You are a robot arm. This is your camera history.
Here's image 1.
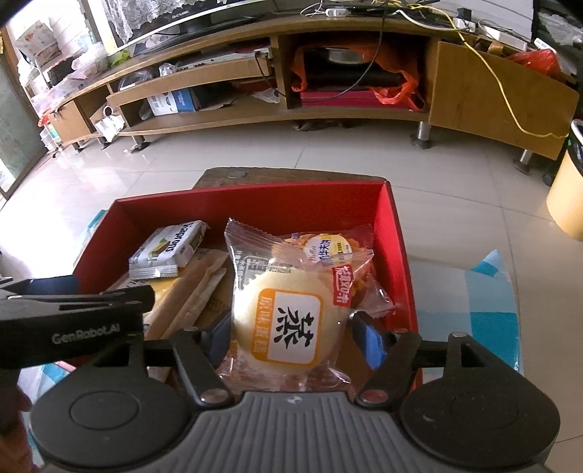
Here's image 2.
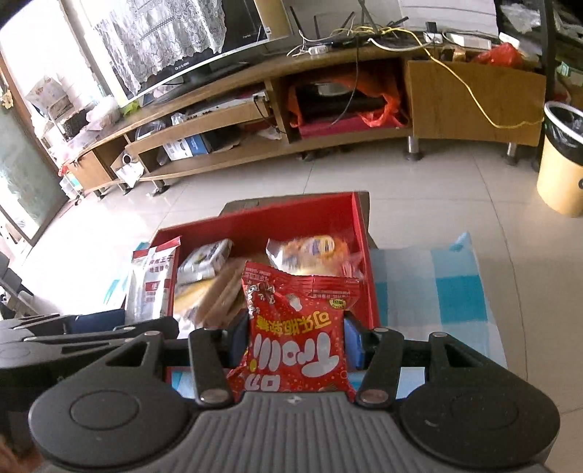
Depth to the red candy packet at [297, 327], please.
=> 12.8 cm
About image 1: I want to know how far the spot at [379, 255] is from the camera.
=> 21.9 cm
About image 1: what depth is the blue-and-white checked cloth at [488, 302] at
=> 19.5 cm
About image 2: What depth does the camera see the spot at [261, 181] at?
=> 96.1 cm
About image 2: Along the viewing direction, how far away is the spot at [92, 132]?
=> 102.6 cm
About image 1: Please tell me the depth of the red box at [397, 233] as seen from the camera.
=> 17.4 cm
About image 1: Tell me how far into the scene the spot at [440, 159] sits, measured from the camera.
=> 68.3 cm
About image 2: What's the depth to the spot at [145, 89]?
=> 91.2 cm
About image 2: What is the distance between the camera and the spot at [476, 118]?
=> 55.1 cm
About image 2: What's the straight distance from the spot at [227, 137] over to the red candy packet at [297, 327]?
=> 104.1 cm
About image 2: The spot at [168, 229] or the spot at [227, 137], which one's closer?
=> the spot at [168, 229]
